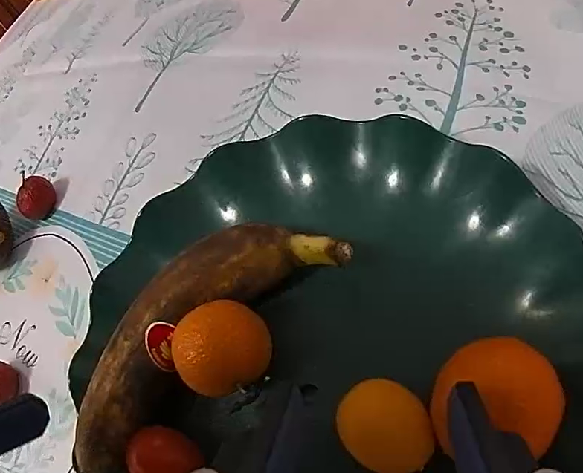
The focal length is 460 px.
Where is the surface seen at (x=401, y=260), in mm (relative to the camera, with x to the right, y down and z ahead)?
(46, 10, 184)

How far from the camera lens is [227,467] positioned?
0.085 meters

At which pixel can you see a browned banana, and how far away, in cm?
(194,300), 18.3 cm

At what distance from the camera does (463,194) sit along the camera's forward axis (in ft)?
0.579

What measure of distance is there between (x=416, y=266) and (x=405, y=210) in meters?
0.026

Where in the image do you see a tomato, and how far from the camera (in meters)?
[164, 460], 0.164 meters

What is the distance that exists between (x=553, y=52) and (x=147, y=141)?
0.263 m

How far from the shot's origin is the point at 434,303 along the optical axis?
0.171m

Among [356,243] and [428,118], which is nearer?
[356,243]

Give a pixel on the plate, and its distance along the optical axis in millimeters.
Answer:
(239, 181), 222 millimeters

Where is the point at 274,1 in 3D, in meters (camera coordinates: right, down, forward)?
(-0.020, -0.183, 0.323)

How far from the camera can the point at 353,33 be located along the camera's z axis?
10.78 inches

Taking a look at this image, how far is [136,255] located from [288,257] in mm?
87

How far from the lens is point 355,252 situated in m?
0.194

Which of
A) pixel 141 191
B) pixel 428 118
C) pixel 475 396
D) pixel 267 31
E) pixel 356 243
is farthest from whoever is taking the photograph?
pixel 267 31

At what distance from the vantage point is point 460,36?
0.242 metres

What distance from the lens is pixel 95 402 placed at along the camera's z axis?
0.577 ft

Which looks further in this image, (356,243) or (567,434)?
(356,243)

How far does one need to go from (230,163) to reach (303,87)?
77mm

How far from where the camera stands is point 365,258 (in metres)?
0.191
